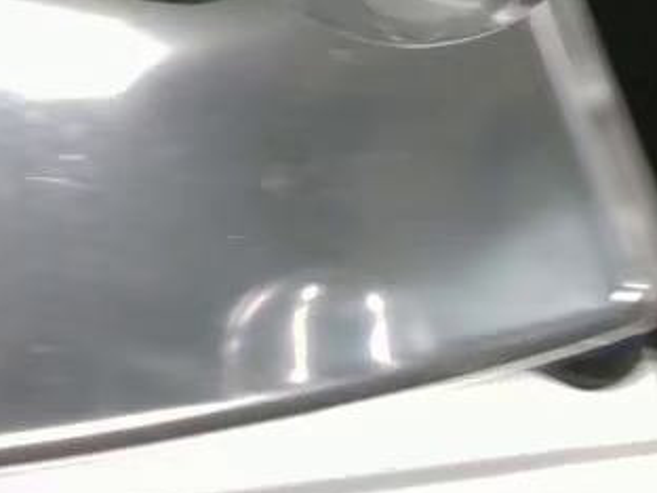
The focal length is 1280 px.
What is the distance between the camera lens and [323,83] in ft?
0.79

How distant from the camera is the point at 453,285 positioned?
0.22m

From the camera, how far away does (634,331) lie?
221 mm

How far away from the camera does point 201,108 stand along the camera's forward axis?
0.24m

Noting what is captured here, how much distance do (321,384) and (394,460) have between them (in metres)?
0.02

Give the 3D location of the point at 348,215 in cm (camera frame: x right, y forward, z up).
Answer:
(0.4, 22.8, 0.5)

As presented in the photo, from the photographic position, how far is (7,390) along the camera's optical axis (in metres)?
0.21

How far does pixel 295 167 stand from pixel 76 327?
0.159 ft

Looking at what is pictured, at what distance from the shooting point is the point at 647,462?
8.76 inches

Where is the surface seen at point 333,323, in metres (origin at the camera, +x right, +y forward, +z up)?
(0.001, 0.216, -0.013)

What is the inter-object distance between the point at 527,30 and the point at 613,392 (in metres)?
0.07

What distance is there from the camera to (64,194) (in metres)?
0.23

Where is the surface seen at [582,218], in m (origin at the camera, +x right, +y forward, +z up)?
(0.046, 0.231, 0.005)

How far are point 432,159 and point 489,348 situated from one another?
0.04 m

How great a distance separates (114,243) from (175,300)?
15mm

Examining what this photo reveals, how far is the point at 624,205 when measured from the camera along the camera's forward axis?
0.23m

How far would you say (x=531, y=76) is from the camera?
0.25 meters
